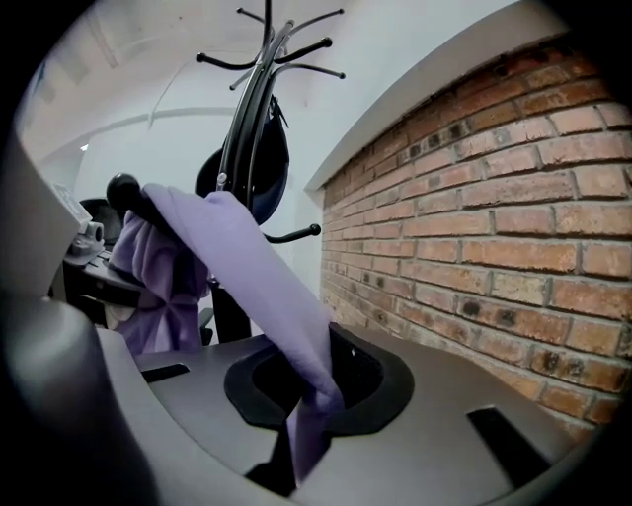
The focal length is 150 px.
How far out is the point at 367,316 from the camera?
529 millimetres

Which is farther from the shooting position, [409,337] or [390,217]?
[390,217]

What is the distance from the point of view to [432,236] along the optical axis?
1.040ft

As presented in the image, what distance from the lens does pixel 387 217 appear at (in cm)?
46.4

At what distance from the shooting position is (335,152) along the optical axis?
0.554m

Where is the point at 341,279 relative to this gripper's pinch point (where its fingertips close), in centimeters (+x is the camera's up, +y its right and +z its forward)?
(-8.7, 10.9, 63.3)

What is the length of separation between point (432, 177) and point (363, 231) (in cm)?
31.9

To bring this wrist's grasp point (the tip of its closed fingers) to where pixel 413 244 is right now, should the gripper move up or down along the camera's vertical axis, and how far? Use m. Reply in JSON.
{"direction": "up", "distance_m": 0.072}

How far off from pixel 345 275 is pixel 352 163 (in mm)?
551

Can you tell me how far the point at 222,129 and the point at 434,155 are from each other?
1.410m

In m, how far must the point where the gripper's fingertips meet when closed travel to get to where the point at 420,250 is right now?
0.364

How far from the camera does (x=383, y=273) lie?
1.549 ft

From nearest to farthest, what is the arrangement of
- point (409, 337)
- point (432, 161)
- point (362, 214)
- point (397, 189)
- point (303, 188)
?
1. point (432, 161)
2. point (409, 337)
3. point (397, 189)
4. point (362, 214)
5. point (303, 188)

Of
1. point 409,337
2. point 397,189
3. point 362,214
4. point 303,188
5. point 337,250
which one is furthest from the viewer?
point 303,188

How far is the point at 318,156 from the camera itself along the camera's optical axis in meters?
0.693

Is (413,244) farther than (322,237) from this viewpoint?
No

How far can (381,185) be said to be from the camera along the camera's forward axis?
0.487m

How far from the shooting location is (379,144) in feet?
1.566

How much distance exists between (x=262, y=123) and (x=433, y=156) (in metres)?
0.402

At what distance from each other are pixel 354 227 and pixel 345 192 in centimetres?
22.0

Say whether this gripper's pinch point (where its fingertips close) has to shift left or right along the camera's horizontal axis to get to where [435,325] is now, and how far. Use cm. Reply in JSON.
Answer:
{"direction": "right", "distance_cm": 28.4}

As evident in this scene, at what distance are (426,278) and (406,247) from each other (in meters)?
0.103

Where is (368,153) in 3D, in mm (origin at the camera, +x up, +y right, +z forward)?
(410, 200, 543)

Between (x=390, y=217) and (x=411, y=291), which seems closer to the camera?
(x=411, y=291)

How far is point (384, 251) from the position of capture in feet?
1.548

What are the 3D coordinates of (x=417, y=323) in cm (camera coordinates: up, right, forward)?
(-19.3, 25.7, 33.4)

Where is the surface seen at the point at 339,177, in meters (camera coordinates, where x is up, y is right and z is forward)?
(0.424, 0.104, 0.796)
